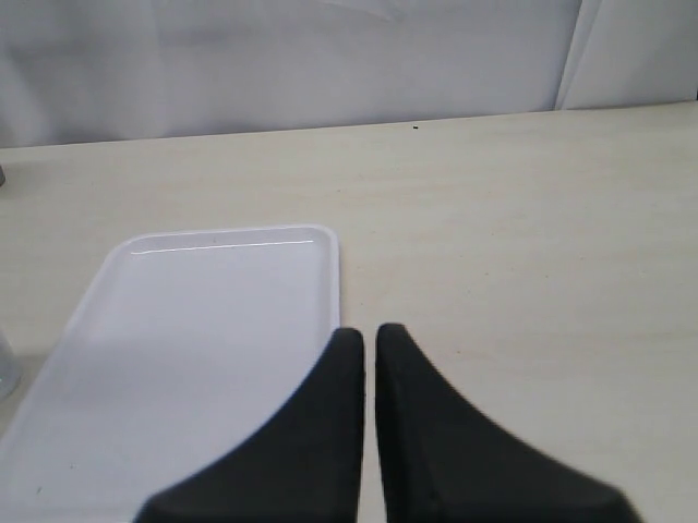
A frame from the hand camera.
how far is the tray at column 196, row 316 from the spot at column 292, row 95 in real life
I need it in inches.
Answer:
They're about 14.1 inches apart.
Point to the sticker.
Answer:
I don't see the sticker anywhere in the frame.
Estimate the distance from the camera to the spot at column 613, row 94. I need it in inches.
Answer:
I'd estimate 25.9 inches.
